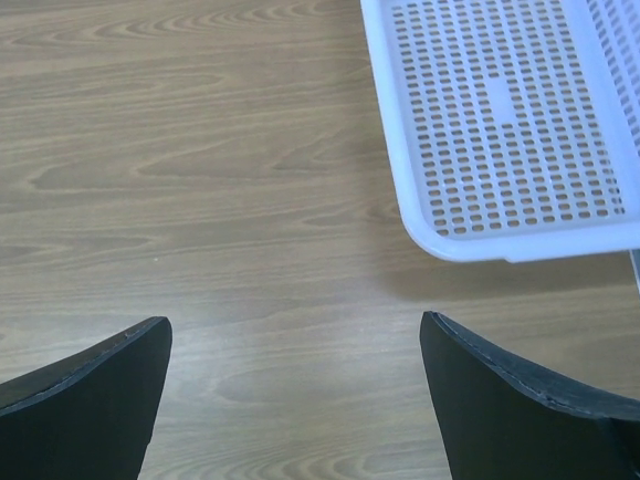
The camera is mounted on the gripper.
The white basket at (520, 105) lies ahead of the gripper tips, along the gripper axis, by 305 millimetres.
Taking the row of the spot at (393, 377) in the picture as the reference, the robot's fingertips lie above it.
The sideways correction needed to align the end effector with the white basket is 209 millimetres right.
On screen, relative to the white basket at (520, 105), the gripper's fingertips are lower.
